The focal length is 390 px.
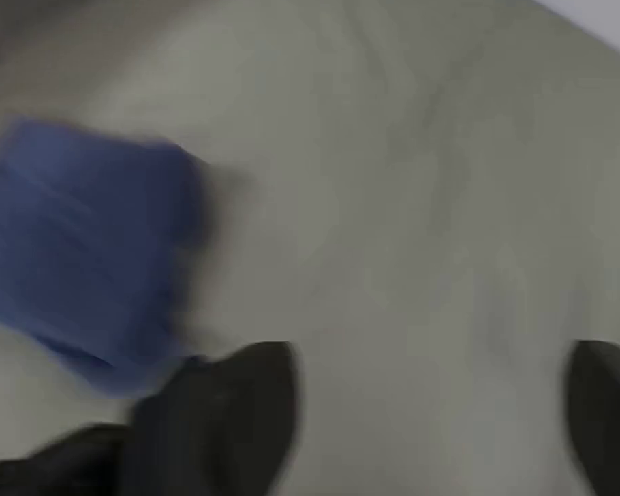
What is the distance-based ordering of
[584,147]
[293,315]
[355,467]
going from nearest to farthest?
[355,467] < [293,315] < [584,147]

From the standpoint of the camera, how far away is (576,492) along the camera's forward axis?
0.255 metres

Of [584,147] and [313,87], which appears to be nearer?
[313,87]

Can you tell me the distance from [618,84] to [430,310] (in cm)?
86.4

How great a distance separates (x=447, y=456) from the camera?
0.259 metres

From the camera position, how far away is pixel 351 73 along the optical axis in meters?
0.418

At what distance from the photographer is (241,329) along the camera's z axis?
0.275 meters

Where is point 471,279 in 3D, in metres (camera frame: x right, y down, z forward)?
(0.144, 0.032, 0.332)

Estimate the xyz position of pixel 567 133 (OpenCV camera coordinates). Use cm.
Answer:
(39.2, -17.2, 48.4)

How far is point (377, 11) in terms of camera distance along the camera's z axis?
1.633 ft

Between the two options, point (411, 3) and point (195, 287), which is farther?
point (411, 3)

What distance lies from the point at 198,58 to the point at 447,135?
0.958ft

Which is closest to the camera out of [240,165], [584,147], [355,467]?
[355,467]

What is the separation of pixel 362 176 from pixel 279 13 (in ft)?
0.864

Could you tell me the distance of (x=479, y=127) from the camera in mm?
432

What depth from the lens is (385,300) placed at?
0.307 m

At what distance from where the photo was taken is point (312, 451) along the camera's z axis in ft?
0.810

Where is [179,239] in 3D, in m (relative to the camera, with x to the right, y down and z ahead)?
(-0.092, -0.004, 0.268)

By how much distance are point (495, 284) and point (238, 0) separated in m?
0.460

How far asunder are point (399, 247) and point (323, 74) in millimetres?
217

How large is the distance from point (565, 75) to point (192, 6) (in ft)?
2.220

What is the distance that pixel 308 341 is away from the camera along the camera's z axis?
0.922ft
